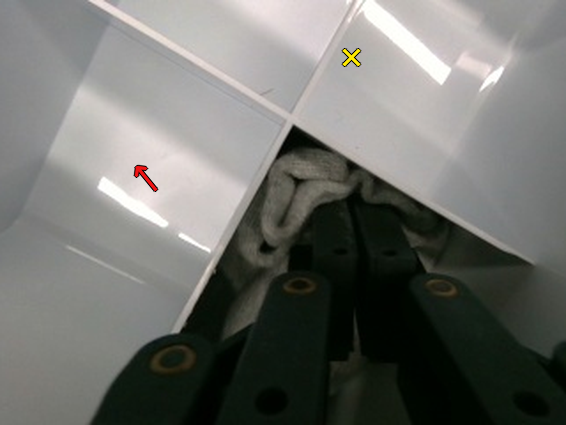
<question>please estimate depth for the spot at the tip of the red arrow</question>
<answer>12.7 cm</answer>
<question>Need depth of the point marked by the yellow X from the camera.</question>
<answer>11.9 cm</answer>
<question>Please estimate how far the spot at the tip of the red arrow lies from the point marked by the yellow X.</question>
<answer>7.6 cm</answer>
